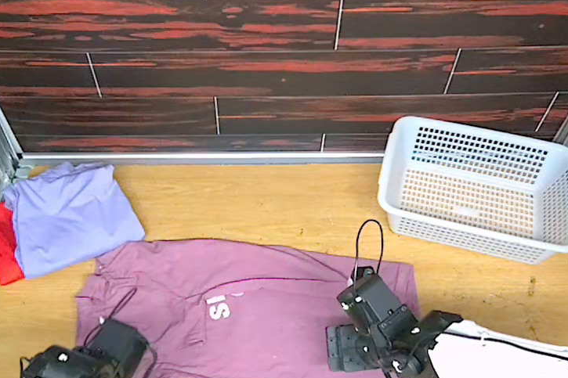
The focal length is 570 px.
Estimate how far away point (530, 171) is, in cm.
114.2
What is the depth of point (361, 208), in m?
1.150
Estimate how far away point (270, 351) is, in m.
0.960
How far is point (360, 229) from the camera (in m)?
0.737
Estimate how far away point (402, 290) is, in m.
1.020
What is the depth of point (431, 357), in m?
0.628
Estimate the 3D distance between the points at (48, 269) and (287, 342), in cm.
44.0
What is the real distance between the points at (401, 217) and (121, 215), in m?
0.516
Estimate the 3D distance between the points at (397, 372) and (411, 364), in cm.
2.5
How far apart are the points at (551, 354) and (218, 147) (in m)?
0.853
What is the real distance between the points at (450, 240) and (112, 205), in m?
0.632
